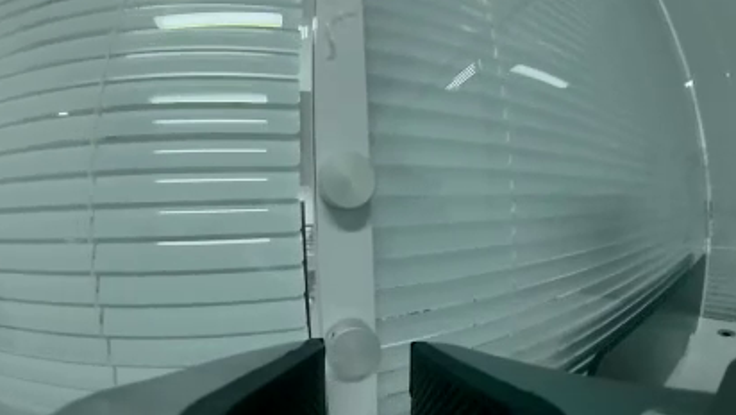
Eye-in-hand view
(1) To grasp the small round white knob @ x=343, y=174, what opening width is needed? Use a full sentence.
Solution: Side to side, the width of the small round white knob @ x=343, y=174 is about 3.1 cm.
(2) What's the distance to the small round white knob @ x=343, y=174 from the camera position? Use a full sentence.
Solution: From where the picture was taken, the small round white knob @ x=343, y=174 is about 15.0 cm away.
